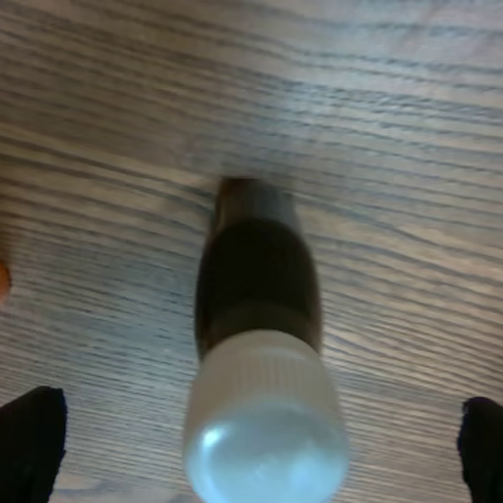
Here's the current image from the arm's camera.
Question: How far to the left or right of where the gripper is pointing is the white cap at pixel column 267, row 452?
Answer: 0.2 centimetres to the right

